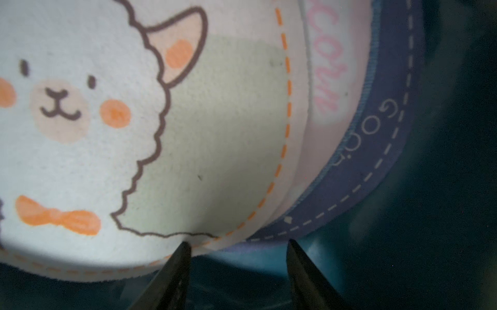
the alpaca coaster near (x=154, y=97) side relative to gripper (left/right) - Left
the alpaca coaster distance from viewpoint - 66 mm
